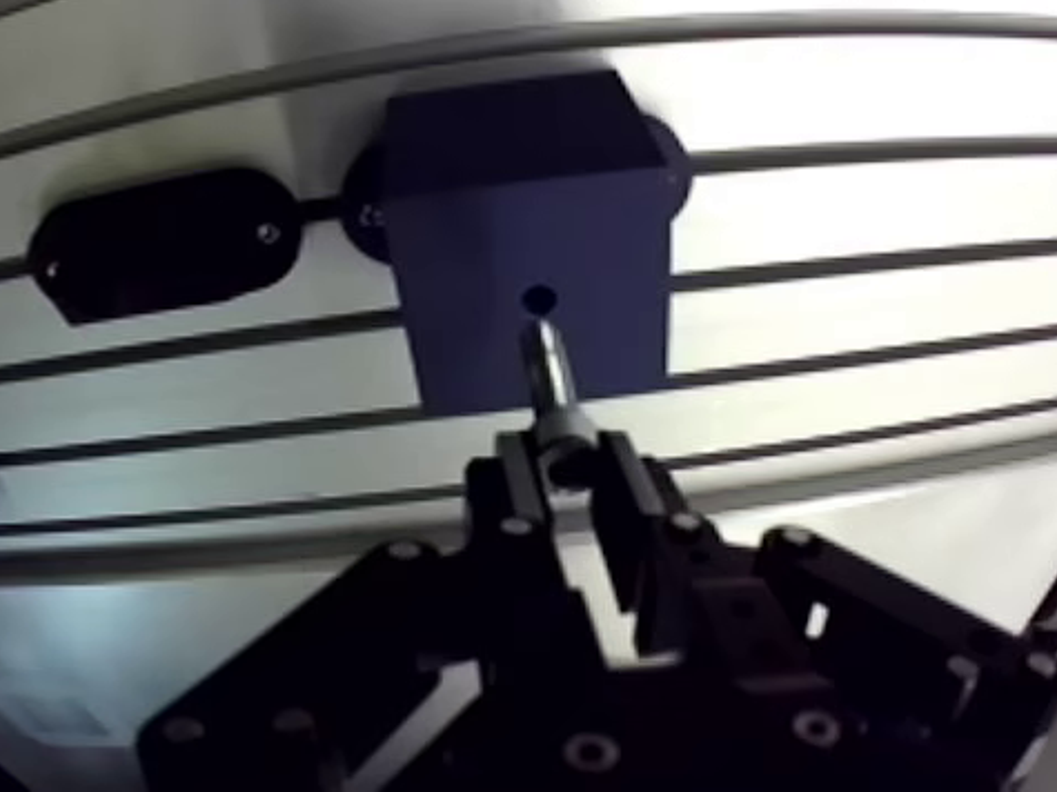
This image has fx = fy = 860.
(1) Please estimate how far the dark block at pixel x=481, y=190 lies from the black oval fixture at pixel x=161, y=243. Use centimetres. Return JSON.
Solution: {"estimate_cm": 12.7}
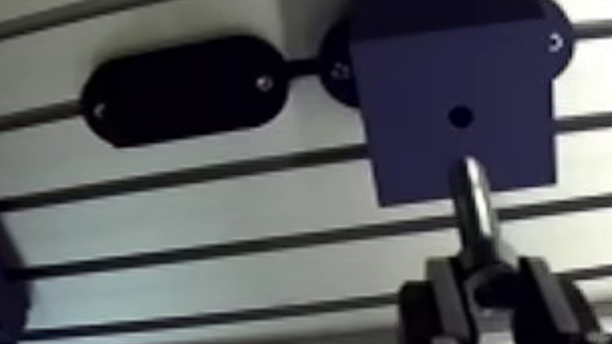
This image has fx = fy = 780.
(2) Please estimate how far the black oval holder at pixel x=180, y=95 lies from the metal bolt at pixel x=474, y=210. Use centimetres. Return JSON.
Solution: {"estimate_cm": 20.6}
